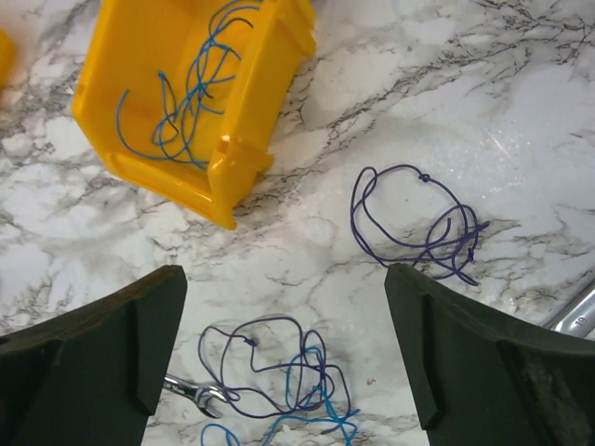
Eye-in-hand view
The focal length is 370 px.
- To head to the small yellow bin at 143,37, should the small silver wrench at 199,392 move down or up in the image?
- Up
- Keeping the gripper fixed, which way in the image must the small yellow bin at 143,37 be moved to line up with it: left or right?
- Right
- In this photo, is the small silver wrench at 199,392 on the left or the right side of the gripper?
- Left
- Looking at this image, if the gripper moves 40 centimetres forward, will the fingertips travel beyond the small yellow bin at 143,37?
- Yes
